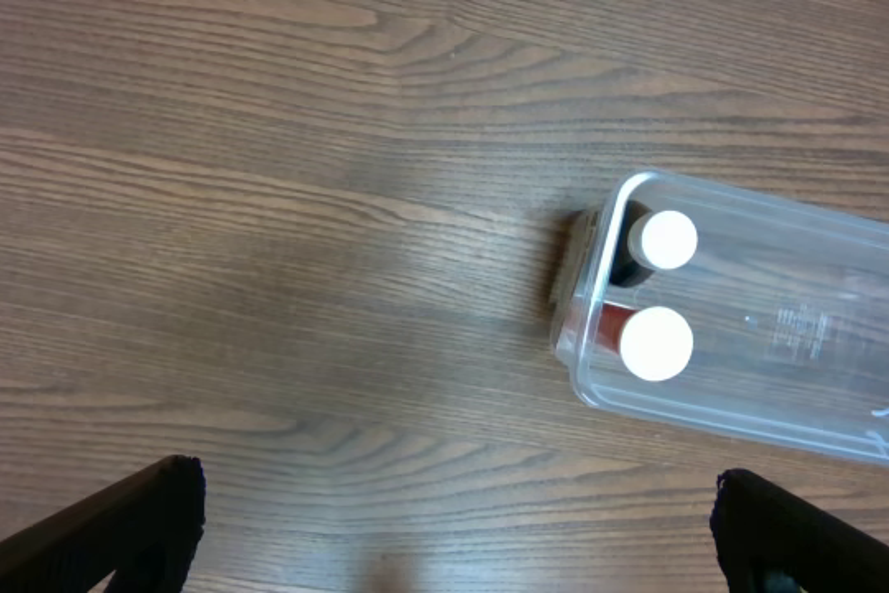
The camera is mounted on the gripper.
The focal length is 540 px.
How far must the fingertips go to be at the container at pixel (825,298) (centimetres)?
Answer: Around 41.9cm
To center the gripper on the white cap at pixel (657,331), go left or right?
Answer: Right
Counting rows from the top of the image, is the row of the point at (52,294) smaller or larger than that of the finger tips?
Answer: Smaller
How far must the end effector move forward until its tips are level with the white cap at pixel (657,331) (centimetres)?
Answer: Around 14.4cm
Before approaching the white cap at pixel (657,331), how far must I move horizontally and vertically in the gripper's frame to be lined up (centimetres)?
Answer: 9.3cm to the right, 5.0cm down
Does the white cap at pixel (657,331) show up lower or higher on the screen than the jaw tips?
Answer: Higher
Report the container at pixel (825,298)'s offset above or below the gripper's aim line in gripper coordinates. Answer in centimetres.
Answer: 10.6cm down
